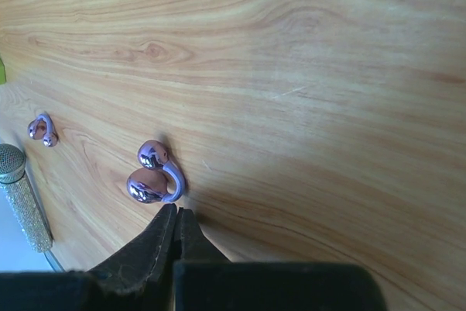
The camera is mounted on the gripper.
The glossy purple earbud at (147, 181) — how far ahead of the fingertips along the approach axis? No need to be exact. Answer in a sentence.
The forward offset of the glossy purple earbud at (147, 181) from the gripper's fingertips along the gripper's axis is 1 centimetre.
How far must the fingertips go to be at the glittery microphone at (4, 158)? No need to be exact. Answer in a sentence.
From the end effector fingertips to the glittery microphone it is 38 centimetres.
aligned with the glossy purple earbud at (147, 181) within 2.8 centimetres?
Yes.
